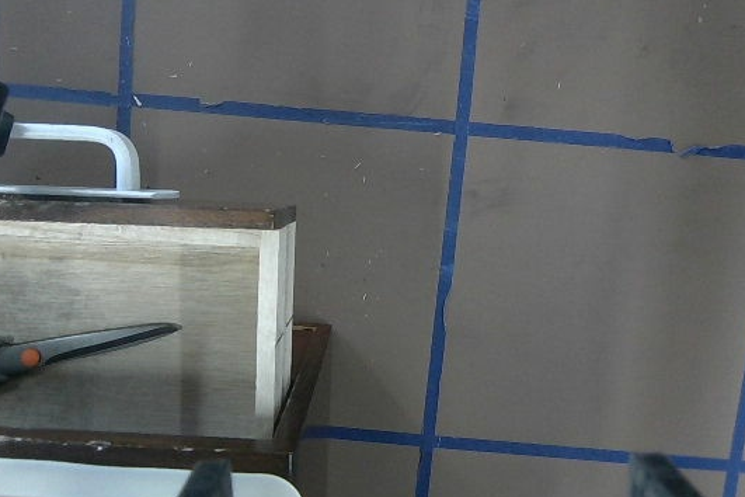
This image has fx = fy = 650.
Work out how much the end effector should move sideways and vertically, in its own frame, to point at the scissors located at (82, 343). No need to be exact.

left: 18 cm, down: 2 cm

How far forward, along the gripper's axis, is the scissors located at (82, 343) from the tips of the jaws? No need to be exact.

20 cm

